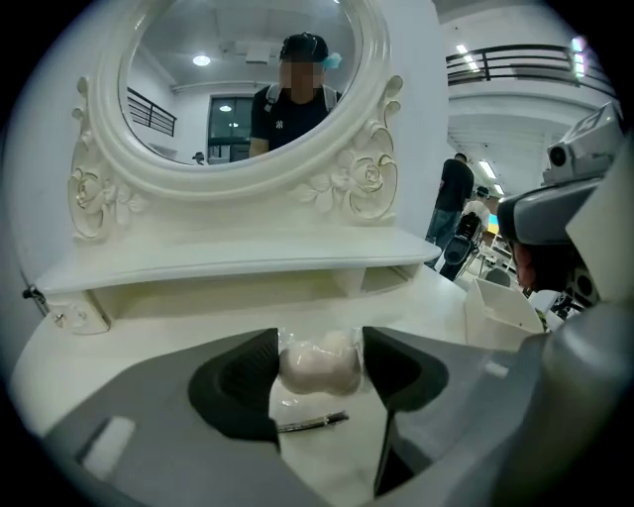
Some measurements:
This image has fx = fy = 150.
Input: What's the depth to the raised shelf at column 227, row 265?
Output: Estimated at 13 centimetres.
Input: Which of the spot at pixel column 302, row 269 and the spot at pixel column 259, row 219 is at the greater distance from the camera?
Output: The spot at pixel column 259, row 219 is farther.
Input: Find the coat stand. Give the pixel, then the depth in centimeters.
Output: No coat stand in view, so I can't say.
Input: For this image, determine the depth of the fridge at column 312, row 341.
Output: There isn't a fridge in this view.
